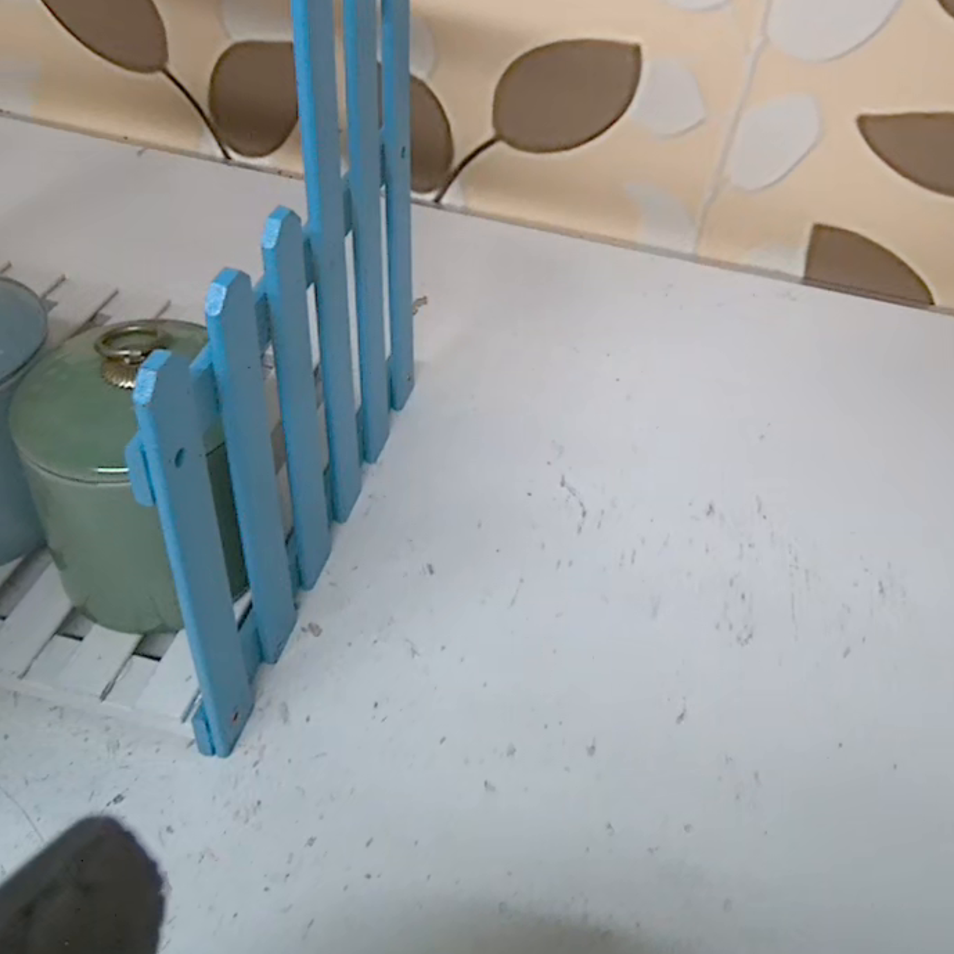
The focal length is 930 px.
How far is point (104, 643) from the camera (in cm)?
35.9
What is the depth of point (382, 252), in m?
0.422
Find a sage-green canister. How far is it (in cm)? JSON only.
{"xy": [74, 398], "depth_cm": 32.4}
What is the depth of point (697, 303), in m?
0.614
